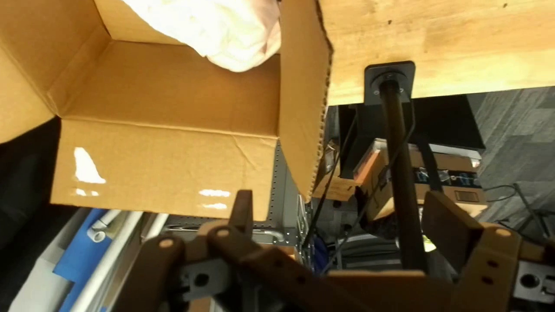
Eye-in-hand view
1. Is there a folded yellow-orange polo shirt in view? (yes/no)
no
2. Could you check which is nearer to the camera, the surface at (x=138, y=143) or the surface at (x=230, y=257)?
the surface at (x=230, y=257)
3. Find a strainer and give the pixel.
not in view
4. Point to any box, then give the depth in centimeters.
(x=173, y=92), 43 centimeters
